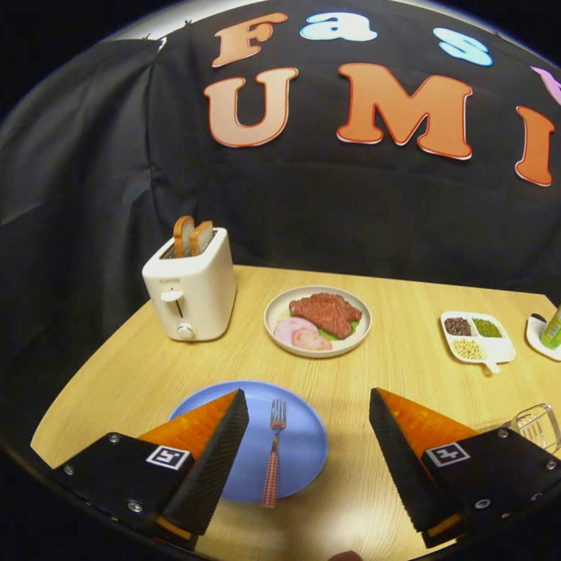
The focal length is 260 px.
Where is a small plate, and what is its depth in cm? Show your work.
Pixel: (276, 312)
Edges: (264, 321), (371, 321)
Apparent span = 371 − 264 = 107 px
Physical span ≈ 20.7 cm
Distance from the camera = focal length × physical span ÷ apparent span = 260 × 20.7 ÷ 107 = 50.3 cm
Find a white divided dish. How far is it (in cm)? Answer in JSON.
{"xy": [498, 347], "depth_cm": 38.7}
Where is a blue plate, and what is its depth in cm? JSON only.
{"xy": [304, 435], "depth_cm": 27.7}
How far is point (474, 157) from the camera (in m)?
0.478
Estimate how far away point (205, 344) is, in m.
0.438
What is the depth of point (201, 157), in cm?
67.0
